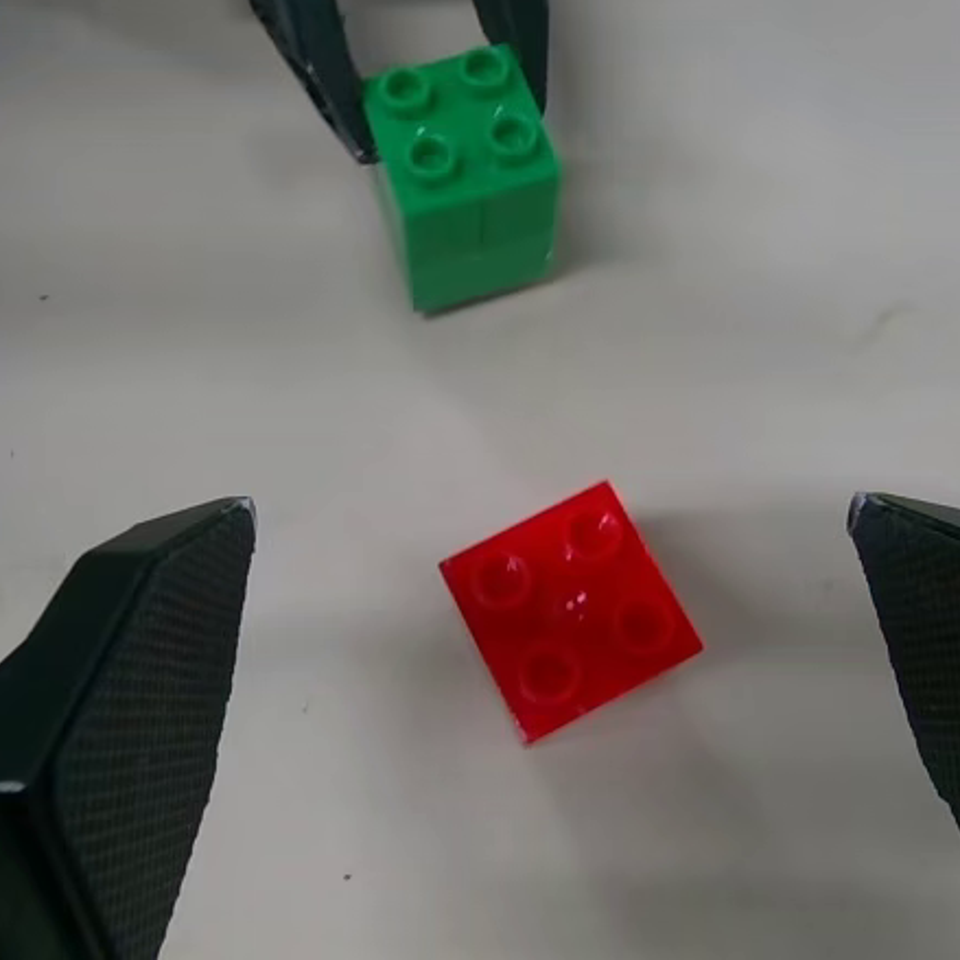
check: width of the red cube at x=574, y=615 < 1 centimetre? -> No.
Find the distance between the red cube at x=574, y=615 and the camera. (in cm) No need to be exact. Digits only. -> 13
